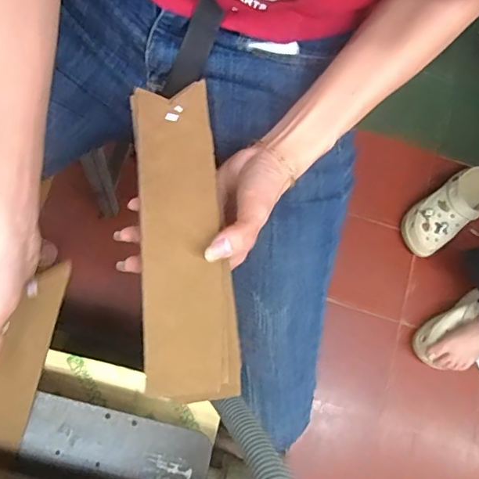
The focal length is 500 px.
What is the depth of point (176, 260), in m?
0.35
